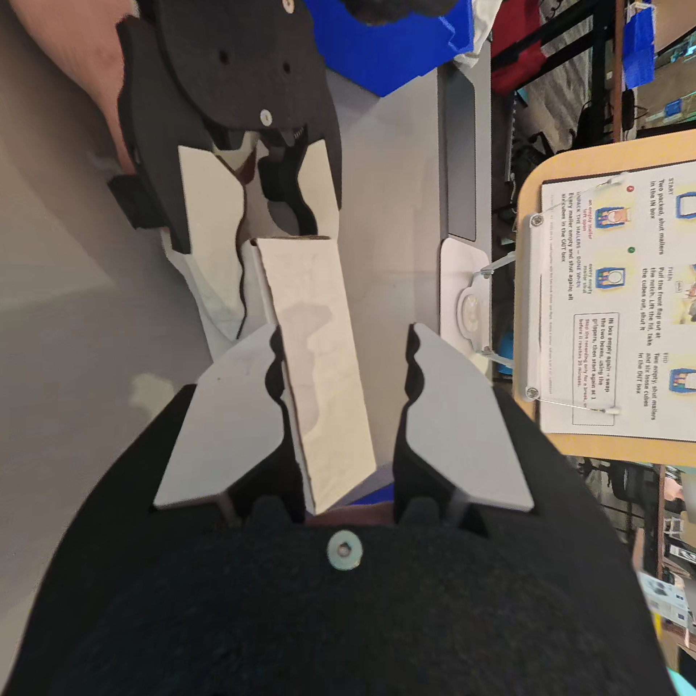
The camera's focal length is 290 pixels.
What's the depth to the instruction sheet at (x=602, y=301)? Answer in inches. Tell me briefly. -> Depth: 12.5 inches.
camera to the box at (x=324, y=357) distance pls
Answer in inches. Answer in a sentence. -> It's roughly 6.4 inches from the lens.
Kindly provide the distance between pixel (x=92, y=87) and pixel (x=136, y=456). Answer in inches. Tell me briefly. -> Best guess: 6.2 inches.
